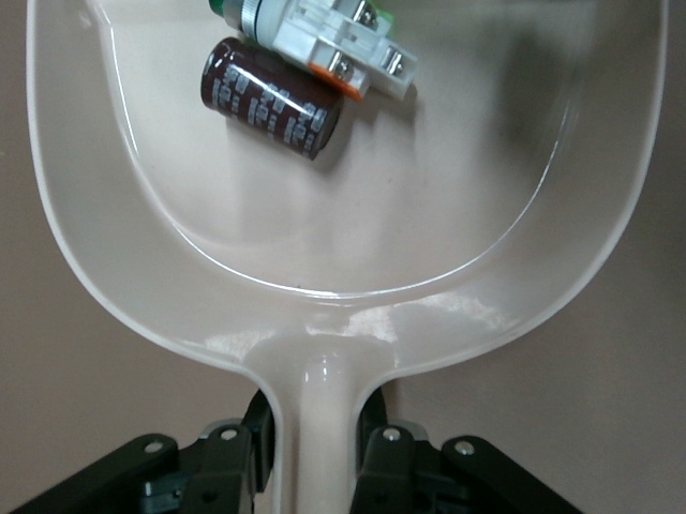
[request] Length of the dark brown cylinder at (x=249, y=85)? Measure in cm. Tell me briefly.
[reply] Maybe 6.0 cm.
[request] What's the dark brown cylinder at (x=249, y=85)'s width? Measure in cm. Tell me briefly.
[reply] 3.0 cm or so.
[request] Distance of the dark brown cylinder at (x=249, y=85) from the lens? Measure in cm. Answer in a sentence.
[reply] Its depth is about 17.5 cm.
